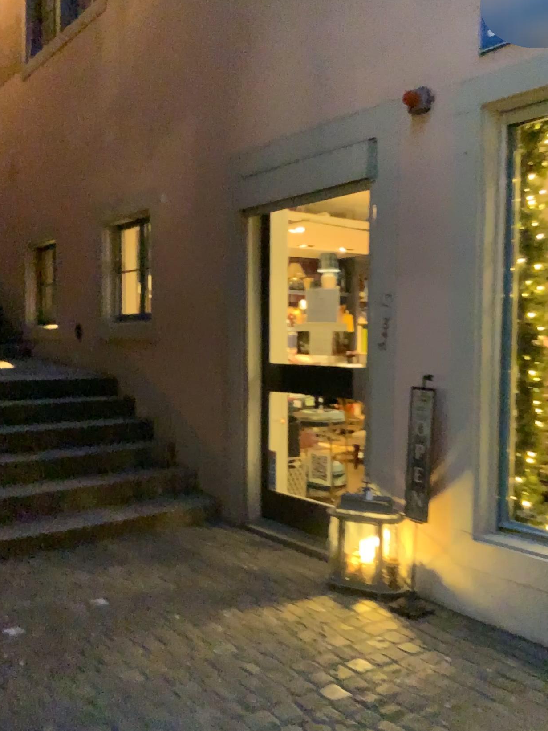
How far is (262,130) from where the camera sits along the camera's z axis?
465cm

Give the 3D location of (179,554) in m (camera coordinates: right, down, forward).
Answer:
(-0.56, 1.12, 4.21)

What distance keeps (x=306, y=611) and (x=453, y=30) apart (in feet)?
9.37

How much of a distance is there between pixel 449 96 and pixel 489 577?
7.56 feet

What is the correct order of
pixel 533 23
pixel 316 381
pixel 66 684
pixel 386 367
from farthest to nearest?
pixel 316 381, pixel 386 367, pixel 533 23, pixel 66 684

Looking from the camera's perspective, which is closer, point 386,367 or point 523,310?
point 523,310

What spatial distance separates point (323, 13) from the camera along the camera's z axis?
4.18m

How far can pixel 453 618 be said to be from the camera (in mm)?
3411

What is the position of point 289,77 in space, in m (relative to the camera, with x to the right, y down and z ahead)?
(0.10, -1.78, 4.42)

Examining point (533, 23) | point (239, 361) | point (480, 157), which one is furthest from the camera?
point (239, 361)

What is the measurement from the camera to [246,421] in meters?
4.85

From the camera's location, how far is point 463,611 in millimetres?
3423

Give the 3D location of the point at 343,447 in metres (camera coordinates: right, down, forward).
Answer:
(0.42, 0.50, 4.37)

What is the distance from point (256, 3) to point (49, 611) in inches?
153

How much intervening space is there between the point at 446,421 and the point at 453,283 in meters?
0.67

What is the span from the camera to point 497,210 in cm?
338

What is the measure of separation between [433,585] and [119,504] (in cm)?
222

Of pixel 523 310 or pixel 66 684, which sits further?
pixel 523 310

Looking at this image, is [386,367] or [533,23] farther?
[386,367]

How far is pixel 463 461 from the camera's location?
3.50 m

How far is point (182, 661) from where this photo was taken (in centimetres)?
284

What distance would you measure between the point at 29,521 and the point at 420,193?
9.85 ft

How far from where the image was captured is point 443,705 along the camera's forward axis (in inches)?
102
